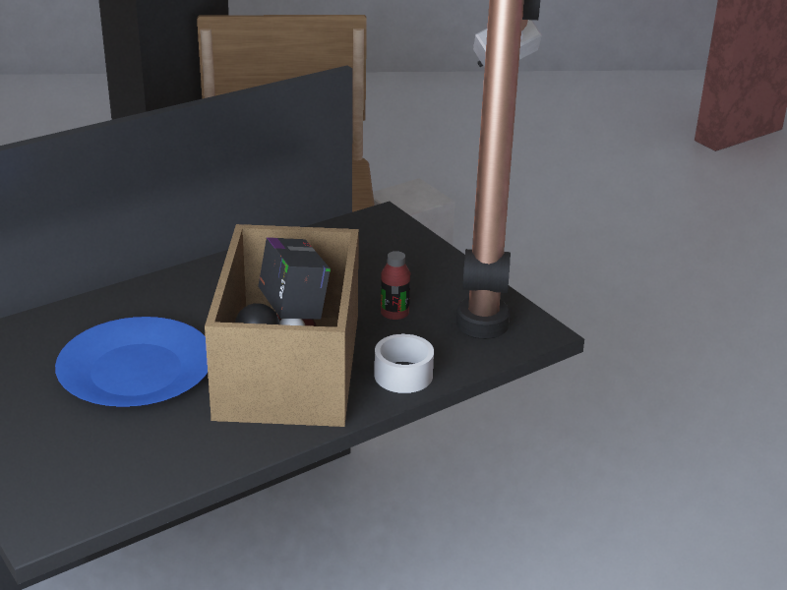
Q1. What distance separates the spot at x=437, y=426 from the camera? Use metres. Reply in plain English.
A1. Close to 3.07 metres.

Q2. Where along the depth axis is the spot at x=406, y=124, counting from the camera? Use metres. Reply in plain English.
A2. It's roughly 4.58 metres from the lens.

Q3. From the camera's point of view, how much farther is the spot at x=377, y=35 than the box at x=293, y=278? Use metres. Reply in plain English.
A3. Around 3.09 metres, I think.

